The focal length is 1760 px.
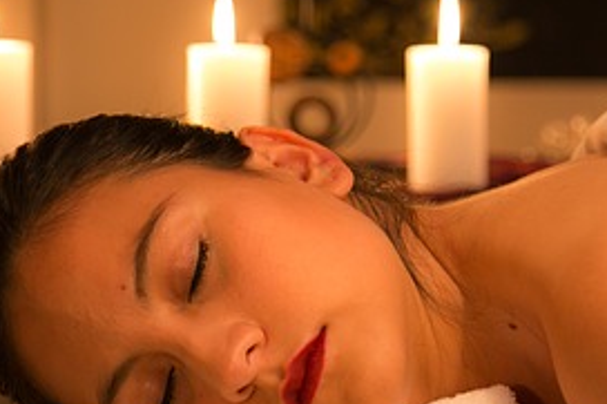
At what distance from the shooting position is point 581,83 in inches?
96.9

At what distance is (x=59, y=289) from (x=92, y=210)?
6cm

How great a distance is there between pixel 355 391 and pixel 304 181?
0.22 m

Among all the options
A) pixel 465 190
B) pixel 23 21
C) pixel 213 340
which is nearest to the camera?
pixel 213 340

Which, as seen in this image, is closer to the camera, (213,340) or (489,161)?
(213,340)

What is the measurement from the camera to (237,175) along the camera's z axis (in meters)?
1.21

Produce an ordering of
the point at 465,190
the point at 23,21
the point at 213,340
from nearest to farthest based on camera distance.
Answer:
1. the point at 213,340
2. the point at 465,190
3. the point at 23,21

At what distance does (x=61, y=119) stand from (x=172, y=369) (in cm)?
133

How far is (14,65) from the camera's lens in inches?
67.0

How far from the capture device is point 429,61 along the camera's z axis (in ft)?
5.78

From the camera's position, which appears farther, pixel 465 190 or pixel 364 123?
pixel 364 123

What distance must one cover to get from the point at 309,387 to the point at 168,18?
1384 millimetres

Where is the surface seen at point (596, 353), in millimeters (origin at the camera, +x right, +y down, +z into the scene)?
(174, 90, 1039)

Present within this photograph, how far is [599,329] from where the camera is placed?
1.03 m

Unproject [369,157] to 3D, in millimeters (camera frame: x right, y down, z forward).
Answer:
(89, -61, 2392)

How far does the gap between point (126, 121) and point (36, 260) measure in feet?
0.44

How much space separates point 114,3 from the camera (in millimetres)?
2404

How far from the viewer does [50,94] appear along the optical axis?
94.5 inches

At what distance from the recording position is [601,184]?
112cm

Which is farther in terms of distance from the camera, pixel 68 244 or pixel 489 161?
pixel 489 161

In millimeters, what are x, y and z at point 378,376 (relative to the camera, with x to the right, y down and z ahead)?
(47, 108, 1098)

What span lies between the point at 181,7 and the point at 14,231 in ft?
4.11

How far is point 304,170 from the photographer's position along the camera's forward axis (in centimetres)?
129
